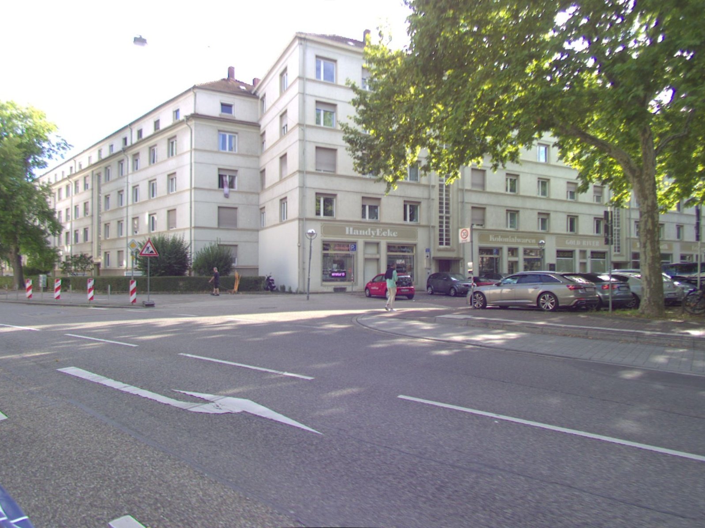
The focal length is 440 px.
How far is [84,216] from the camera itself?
168 feet

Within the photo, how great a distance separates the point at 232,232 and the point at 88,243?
25.9m

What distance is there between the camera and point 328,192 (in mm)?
29451

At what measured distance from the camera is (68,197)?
56.1 m

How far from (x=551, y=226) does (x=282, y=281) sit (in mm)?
24713

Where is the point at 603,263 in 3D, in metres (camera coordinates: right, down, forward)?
(24.21, 0.00, 43.70)

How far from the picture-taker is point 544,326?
11.7 meters

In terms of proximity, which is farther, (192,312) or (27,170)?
(27,170)

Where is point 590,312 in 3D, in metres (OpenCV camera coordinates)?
(7.82, 1.56, 14.87)

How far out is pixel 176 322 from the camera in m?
13.0

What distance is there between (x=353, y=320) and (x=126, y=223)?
36.6 m

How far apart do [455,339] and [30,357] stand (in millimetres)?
8453

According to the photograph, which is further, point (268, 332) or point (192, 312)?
point (192, 312)

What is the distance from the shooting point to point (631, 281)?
18.1m

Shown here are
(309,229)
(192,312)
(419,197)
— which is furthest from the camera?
(419,197)

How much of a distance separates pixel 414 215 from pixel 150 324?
79.5 ft

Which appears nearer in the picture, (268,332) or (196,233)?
(268,332)

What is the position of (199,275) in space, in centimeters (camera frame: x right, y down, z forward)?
(-1019, 76, 2887)

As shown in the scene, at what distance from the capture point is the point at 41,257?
39.0 meters

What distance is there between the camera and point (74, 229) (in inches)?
2098

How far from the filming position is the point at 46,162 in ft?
140

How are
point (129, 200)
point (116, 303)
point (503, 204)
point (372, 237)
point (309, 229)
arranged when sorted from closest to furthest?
point (116, 303) → point (309, 229) → point (372, 237) → point (503, 204) → point (129, 200)

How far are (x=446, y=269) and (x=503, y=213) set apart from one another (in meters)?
7.28
